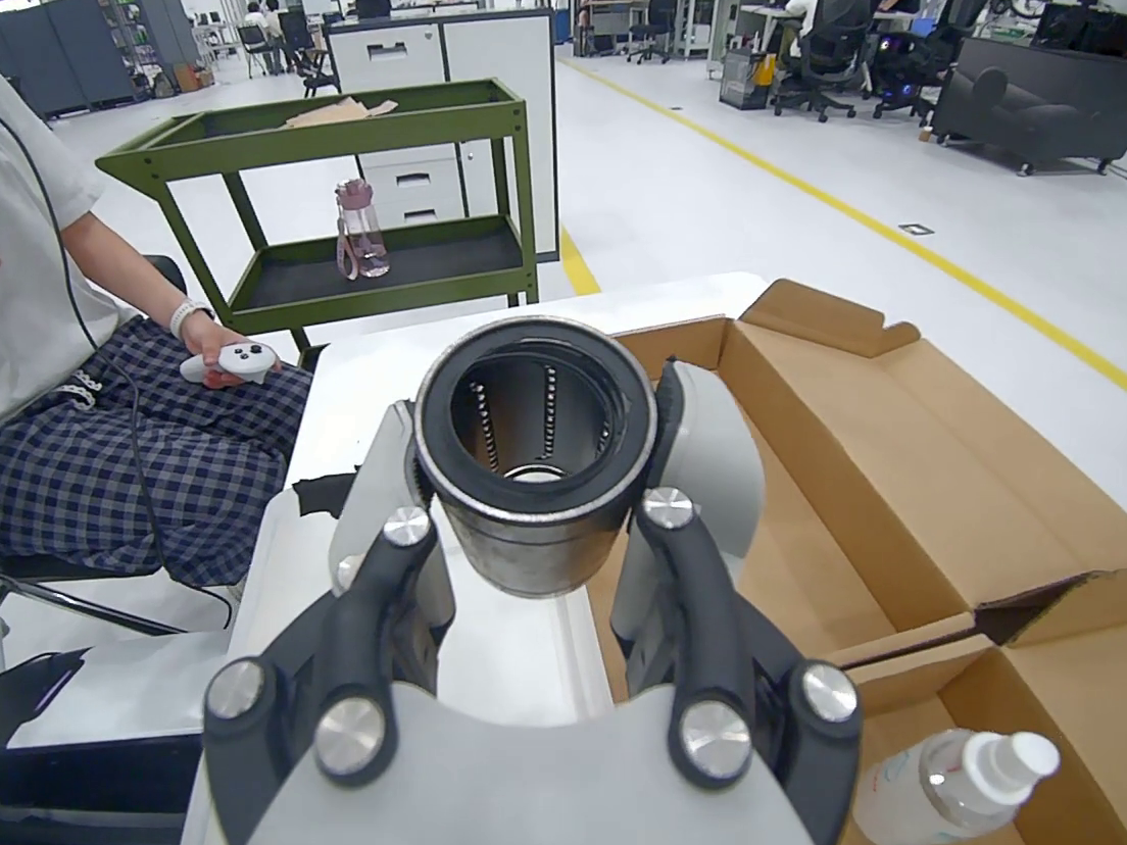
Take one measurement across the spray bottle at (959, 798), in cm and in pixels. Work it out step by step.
Real size ≈ 4.3 cm
Edge pixels: (943, 732), (970, 839)
Size in pixels = √((970 - 943)² + (839 - 732)²) = 110 px
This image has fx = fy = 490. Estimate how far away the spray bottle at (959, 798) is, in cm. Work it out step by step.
Depth = focal length · real size / size in pixels = 490 · 4.3 / 110 = 19.2 cm
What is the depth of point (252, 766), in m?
0.060
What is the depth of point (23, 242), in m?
0.534
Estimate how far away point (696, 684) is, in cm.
6.3
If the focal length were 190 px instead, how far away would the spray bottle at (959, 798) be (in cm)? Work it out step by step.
Depth = focal length · real size / size in pixels = 190 · 4.3 / 110 = 7.4 cm
